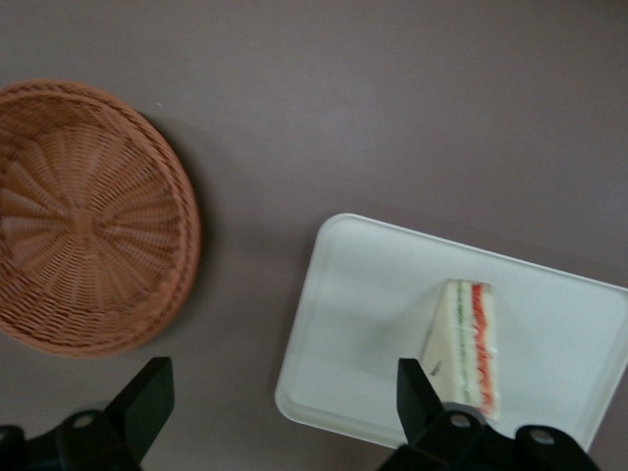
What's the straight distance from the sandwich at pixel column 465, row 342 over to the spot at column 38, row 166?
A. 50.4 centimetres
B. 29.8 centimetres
A. 50.4 centimetres
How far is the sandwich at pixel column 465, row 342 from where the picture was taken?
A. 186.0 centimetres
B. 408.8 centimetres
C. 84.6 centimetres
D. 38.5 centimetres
D. 38.5 centimetres
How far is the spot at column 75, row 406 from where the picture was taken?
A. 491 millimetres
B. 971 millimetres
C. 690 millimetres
A. 491 millimetres
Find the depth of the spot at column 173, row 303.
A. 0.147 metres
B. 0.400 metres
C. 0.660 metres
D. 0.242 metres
B. 0.400 metres
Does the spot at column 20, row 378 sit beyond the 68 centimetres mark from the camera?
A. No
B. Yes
A. No
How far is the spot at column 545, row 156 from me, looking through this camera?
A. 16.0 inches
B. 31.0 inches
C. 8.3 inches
A. 16.0 inches
